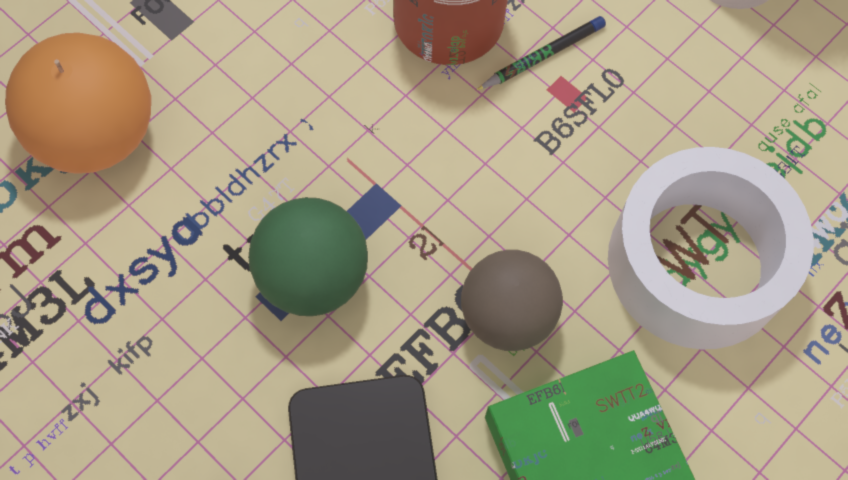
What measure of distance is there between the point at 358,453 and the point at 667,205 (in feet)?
0.77

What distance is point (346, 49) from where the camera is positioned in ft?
2.39

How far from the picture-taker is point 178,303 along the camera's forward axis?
66.4 cm

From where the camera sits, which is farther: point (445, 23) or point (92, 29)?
point (92, 29)

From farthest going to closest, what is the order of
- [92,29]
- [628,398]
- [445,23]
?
[92,29] > [445,23] > [628,398]

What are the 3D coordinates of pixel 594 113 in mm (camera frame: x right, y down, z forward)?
(107, -79, 714)

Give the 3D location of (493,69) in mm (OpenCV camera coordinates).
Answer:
(44, -108, 724)

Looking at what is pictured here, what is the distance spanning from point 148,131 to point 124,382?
0.520ft

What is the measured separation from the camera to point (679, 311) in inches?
24.29

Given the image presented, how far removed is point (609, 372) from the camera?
2.043 feet

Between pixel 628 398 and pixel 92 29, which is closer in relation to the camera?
pixel 628 398

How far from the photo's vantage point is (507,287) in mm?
611

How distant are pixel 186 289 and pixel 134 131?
0.10 m

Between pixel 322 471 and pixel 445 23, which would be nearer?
pixel 322 471

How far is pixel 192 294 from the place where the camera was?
0.67 meters

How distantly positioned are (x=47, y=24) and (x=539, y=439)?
1.335 ft

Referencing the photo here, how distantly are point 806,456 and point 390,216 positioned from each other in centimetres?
27.4

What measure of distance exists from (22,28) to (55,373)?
231 mm

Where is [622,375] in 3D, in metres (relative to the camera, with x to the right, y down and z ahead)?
(0.108, 0.074, 0.622)

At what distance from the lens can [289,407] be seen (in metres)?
0.64

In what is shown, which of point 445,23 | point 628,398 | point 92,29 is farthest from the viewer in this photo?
point 92,29

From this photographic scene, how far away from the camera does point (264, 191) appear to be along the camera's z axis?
691 millimetres

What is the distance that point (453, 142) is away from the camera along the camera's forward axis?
70.5 cm
